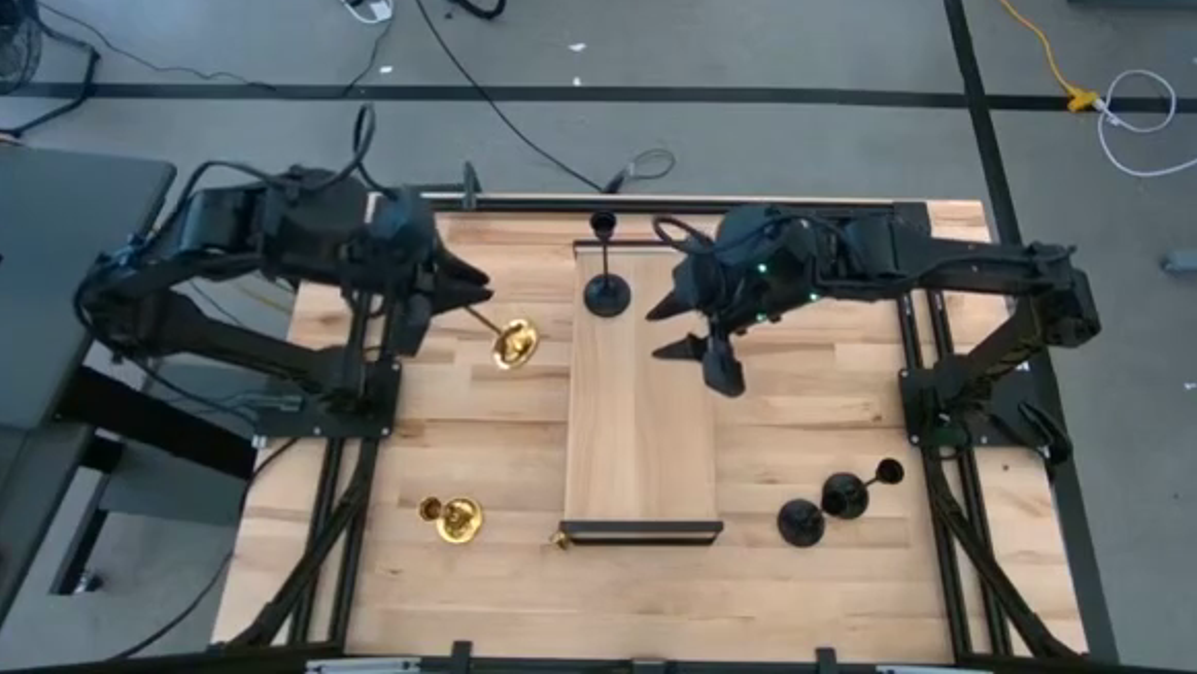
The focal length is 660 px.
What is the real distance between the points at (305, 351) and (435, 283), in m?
0.359
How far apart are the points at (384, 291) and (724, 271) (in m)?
0.332
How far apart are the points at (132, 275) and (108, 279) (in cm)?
4.4
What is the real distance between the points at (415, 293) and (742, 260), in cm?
29.9
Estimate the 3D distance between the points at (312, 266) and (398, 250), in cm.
7.7
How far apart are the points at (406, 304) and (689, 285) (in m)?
0.261
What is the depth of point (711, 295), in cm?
61.8
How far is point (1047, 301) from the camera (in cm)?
63.4
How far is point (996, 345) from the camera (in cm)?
79.9
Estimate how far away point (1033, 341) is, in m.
0.706
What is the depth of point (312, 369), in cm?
87.9
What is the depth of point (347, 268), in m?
0.606
